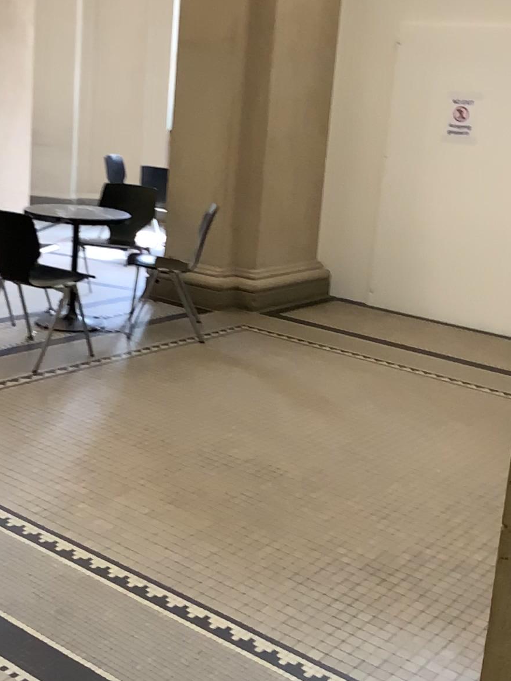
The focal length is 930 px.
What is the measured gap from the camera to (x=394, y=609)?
9.38ft

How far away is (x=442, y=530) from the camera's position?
3.42 metres

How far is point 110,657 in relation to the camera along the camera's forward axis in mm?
2502

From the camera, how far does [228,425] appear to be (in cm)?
430

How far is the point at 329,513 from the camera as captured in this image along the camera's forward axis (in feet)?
11.4

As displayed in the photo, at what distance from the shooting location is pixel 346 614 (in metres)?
2.81

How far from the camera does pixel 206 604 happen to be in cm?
279

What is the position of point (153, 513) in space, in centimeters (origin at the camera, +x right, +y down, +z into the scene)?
(-36, 61, 336)

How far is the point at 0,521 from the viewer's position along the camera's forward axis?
3.18 metres

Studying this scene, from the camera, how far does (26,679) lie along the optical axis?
2.39m
